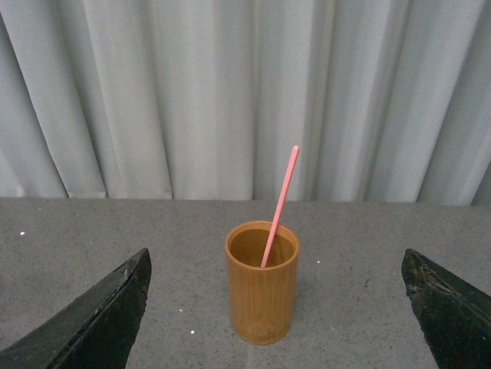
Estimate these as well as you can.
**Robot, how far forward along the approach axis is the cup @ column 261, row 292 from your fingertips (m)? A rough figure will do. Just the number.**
0.15

